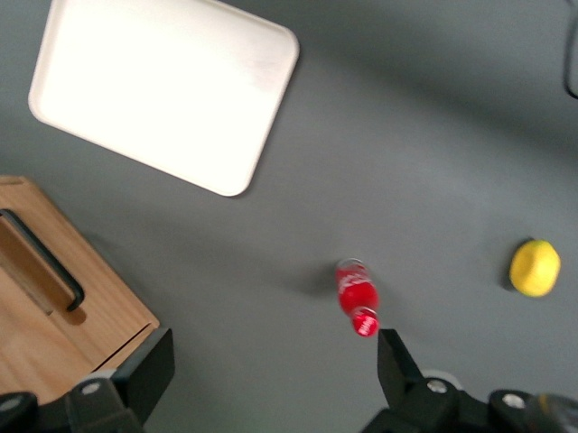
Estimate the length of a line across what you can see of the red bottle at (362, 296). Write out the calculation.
True size ≈ 5.2 cm
Edge pixels: (339, 305), (377, 292)
Size in the image = √((377 − 339)² + (305 − 292)²) = 40 px
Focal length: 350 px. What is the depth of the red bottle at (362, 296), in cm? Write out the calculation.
Depth = focal length × true size ÷ size in the image = 350 × 5.2 ÷ 40 = 45.5 cm
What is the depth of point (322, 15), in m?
0.514
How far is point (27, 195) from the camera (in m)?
0.550
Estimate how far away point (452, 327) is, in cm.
57.1
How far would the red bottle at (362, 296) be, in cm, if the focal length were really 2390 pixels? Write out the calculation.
Depth = focal length × true size ÷ size in the image = 2390 × 5.2 ÷ 40 = 310.7 cm
